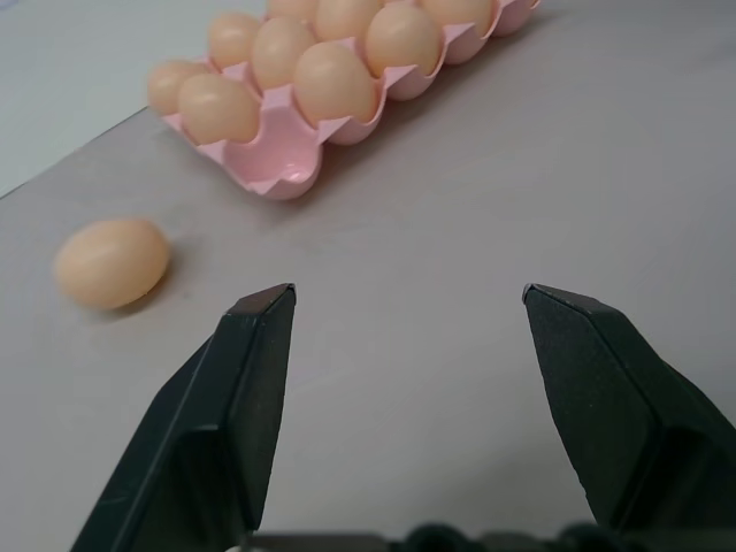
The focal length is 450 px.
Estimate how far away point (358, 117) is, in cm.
22.4
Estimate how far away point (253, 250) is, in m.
0.220
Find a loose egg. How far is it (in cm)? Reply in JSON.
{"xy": [112, 263], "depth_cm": 19.4}
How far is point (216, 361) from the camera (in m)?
0.067
